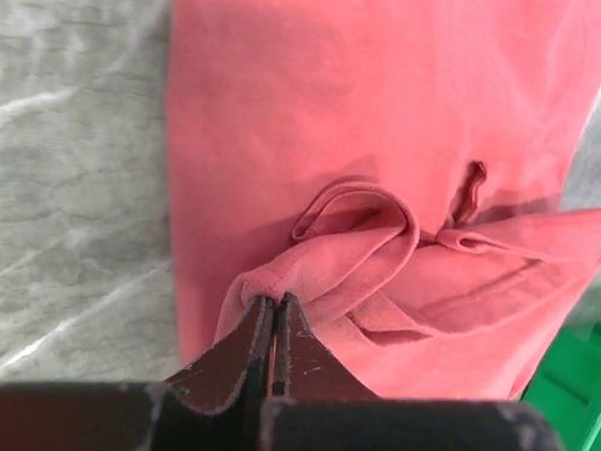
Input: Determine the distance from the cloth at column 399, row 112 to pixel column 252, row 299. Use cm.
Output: 11.4 cm
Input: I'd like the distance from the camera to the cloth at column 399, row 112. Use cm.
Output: 20.6 cm
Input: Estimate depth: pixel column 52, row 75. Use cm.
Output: 14.0 cm
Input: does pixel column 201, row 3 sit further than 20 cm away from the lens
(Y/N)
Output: N
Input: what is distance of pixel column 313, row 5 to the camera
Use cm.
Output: 17.2 cm
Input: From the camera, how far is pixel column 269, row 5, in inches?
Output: 6.5 in
